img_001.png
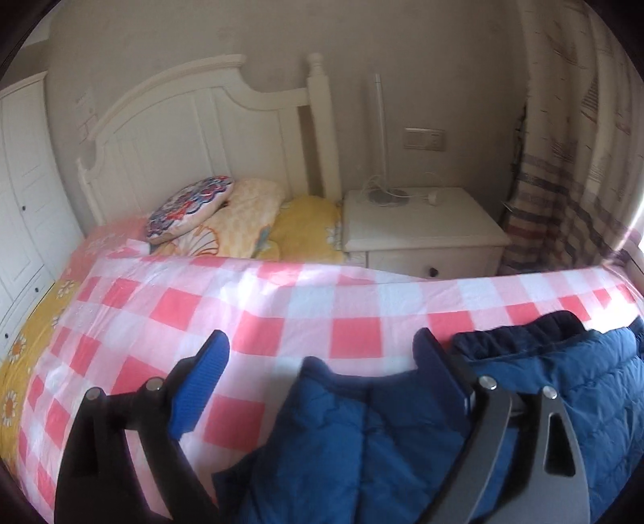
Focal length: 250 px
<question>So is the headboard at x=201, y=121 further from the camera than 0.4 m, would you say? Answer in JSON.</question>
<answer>{"answer": true}</answer>
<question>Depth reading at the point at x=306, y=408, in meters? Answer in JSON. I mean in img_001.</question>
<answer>{"answer_m": 0.163}</answer>
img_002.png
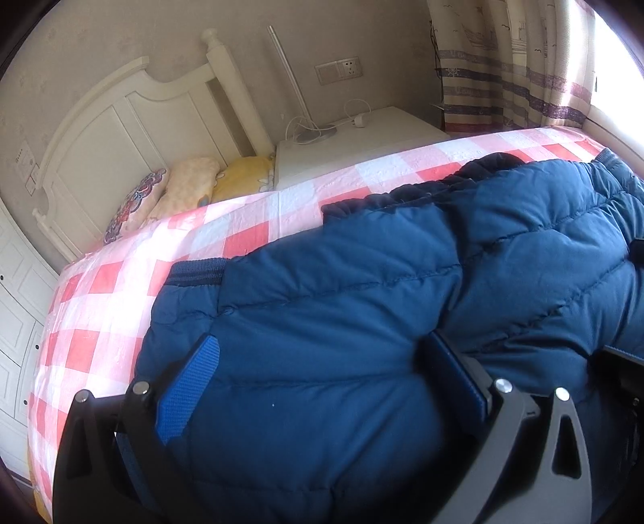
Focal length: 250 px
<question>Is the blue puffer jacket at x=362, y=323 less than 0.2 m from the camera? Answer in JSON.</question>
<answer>{"answer": true}</answer>
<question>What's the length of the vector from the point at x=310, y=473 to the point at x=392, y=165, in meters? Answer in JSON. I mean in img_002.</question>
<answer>{"answer_m": 0.296}</answer>
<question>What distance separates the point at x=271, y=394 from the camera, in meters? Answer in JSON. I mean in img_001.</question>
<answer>{"answer_m": 0.221}</answer>
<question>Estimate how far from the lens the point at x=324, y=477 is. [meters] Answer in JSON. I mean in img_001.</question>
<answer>{"answer_m": 0.120}</answer>
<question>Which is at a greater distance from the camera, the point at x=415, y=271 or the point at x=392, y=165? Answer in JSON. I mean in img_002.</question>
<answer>{"answer": "point at x=392, y=165"}</answer>
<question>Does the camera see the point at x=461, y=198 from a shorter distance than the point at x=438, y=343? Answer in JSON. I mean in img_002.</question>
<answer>{"answer": false}</answer>
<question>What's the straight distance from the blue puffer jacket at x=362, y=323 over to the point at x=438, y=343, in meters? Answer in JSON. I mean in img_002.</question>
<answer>{"answer_m": 0.036}</answer>
